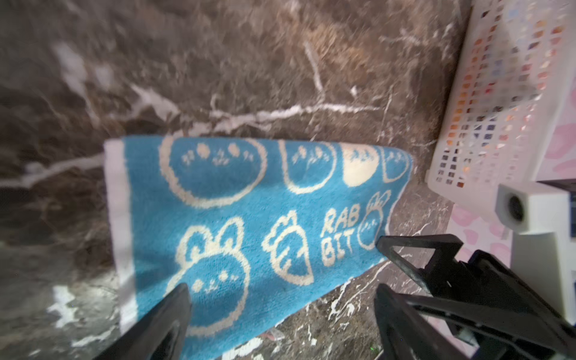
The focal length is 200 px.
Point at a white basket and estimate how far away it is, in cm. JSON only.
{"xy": [517, 65], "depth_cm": 23.8}
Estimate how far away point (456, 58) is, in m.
0.30
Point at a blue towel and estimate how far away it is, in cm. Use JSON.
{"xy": [255, 220], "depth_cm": 12.7}
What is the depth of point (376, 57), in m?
0.19
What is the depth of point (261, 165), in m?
0.11
